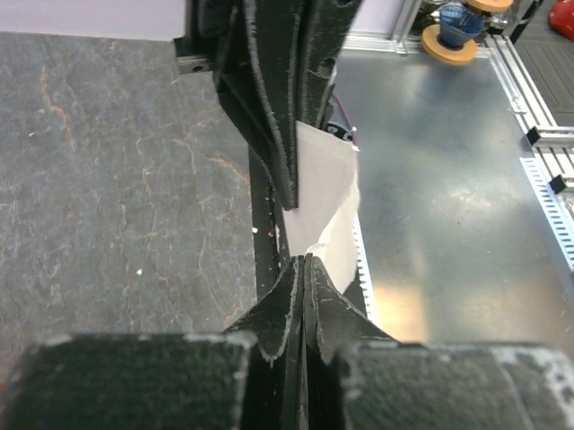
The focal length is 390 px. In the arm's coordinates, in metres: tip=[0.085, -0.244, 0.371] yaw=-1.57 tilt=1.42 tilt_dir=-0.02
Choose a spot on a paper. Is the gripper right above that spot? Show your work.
Paper: at (327, 221)
Spot straight below the gripper: (267, 386)
Gap right in the image ≈ 0.012 m
Gap up in the image ≈ 0.026 m
Image right, in the arm's axes = (cos(yaw), sin(yaw)) = (cos(-1.57), sin(-1.57)) = (0.001, -1.000)
Image up, in the arm's axes = (-sin(yaw), cos(yaw)) = (1.000, 0.001)
Move = gap right × image right + gap up × image up = 0.012 × (0.001, -1.000) + 0.026 × (1.000, 0.001) = (0.026, -0.012) m
New position = tip + move = (0.085, -0.244) + (0.026, -0.012) = (0.111, -0.256) m
Distance to move = √(0.026² + (-0.012)²) = 0.029 m
Lined up (within 0.02 m)? 0.029 ≥ 0.02, so no
